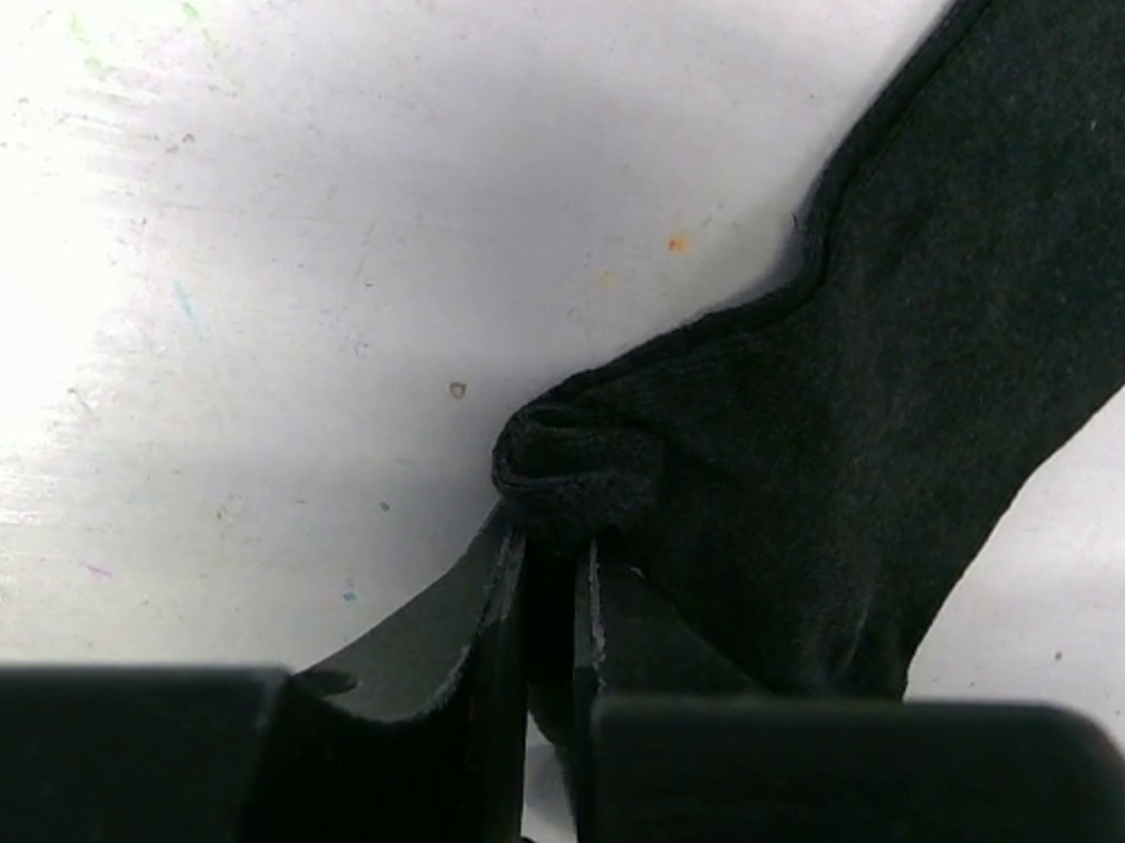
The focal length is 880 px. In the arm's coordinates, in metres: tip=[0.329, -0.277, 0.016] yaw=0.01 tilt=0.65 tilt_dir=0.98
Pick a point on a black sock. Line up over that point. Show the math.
Black sock: at (806, 459)
Where the gripper would land: (548, 507)
Gap right in the image ≈ 0.049 m
Gap up in the image ≈ 0.005 m
Image right, in the arm's axes = (cos(yaw), sin(yaw)) = (cos(0.01), sin(0.01)) = (1.000, 0.010)
Image up, in the arm's axes = (-sin(yaw), cos(yaw)) = (-0.010, 1.000)
Move = gap right * image right + gap up * image up = 0.049 * (1.000, 0.010) + 0.005 * (-0.010, 1.000) = (0.049, 0.005) m
Target = tip + move = (0.329, -0.277) + (0.049, 0.005) = (0.378, -0.272) m
Length of the move = sqrt(0.049^2 + 0.005^2) = 0.049 m
Lined up already (within 0.02 m)? 0.049 >= 0.02, so no
